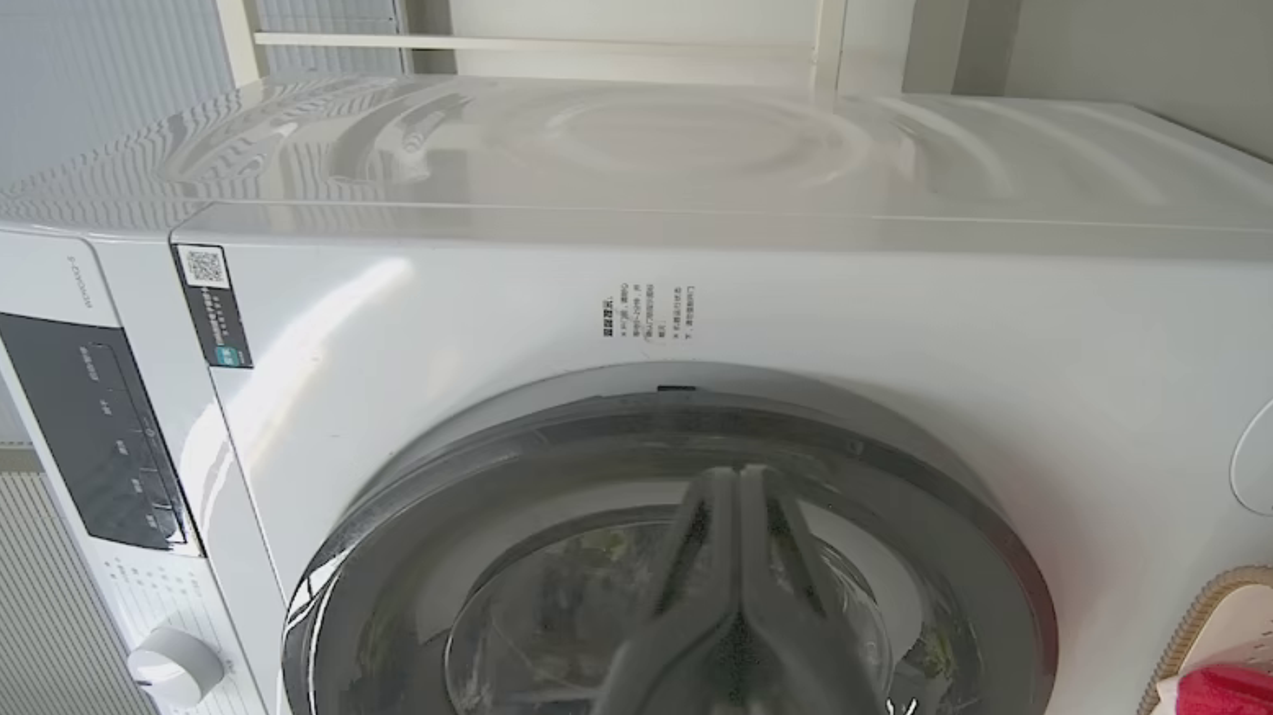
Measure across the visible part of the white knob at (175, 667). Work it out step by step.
Actual size ≈ 5.1 cm
Opposite edges: (145, 638), (203, 695)
Size in pixels = √((203 − 145)² + (695 − 638)²) = 81 px
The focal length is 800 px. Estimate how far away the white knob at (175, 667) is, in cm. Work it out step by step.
Depth = focal length × actual size / size in pixels = 800 × 5.1 / 81 = 50.4 cm
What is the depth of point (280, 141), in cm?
48.7
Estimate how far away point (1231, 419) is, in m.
0.418
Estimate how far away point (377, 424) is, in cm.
40.5
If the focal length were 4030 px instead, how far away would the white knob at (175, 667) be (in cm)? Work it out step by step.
Depth = focal length × actual size / size in pixels = 4030 × 5.1 / 81 = 253.7 cm
